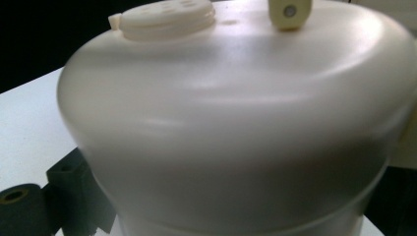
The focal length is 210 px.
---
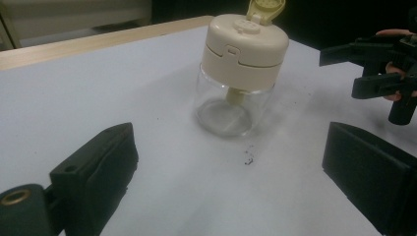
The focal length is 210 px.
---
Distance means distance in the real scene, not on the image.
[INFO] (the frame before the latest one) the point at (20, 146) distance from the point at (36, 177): 6.1 cm
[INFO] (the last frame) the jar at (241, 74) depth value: 18.8 cm
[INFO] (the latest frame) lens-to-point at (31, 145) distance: 19.6 cm
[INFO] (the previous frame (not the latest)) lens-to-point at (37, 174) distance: 17.3 cm
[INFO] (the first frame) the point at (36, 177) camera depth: 17.1 cm
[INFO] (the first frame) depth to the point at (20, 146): 20.6 cm
